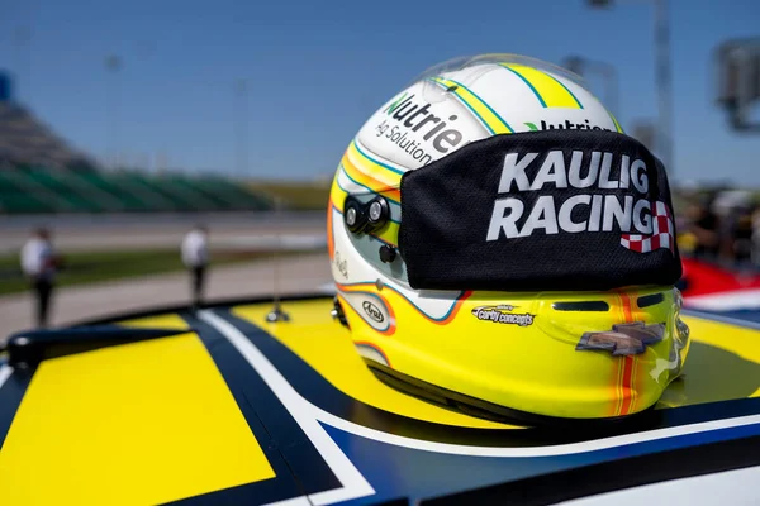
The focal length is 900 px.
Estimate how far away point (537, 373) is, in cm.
67.7
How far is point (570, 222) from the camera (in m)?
0.677
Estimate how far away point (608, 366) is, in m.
0.671
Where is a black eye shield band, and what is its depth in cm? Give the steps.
Location: (538, 214)
Edges: (402, 222), (670, 211)
Span in pixels = √((670 − 402)² + (222 − 211)²) = 268 px
Physical span ≈ 20.3 cm
Depth = focal length × physical span / span in pixels = 900 × 20.3 / 268 = 68.2 cm
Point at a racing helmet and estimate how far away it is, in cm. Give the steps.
Location: (507, 247)
Edges: (388, 103), (641, 409)
Span in pixels = √((641 − 388)² + (409 − 103)²) = 397 px
Physical span ≈ 30.5 cm
Depth = focal length × physical span / span in pixels = 900 × 30.5 / 397 = 69.1 cm
